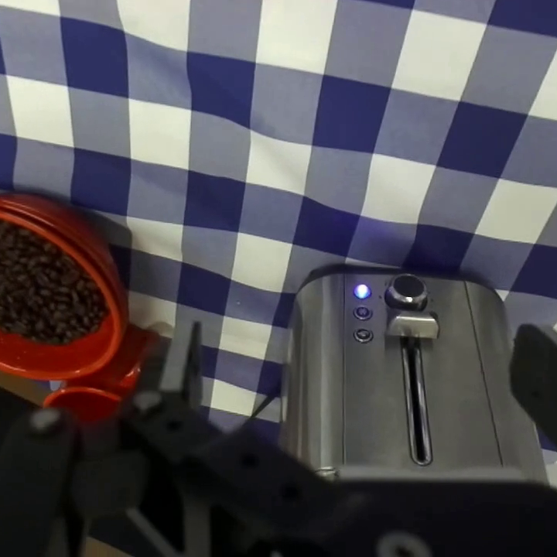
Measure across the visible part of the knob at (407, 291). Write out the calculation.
True span ~ 2.6 cm
Endpoints: (386, 289), (427, 294)
Span in the image = sqrt((427 - 386)**2 + (294 - 289)**2) = 41 px
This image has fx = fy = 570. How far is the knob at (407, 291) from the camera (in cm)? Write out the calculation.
Depth = focal length * true span / span in the image = 570 * 2.6 / 41 = 36.1 cm
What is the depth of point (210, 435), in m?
0.103
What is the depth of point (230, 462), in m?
0.091
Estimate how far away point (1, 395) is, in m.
0.835
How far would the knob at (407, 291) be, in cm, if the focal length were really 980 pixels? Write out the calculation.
Depth = focal length * true span / span in the image = 980 * 2.6 / 41 = 62.1 cm
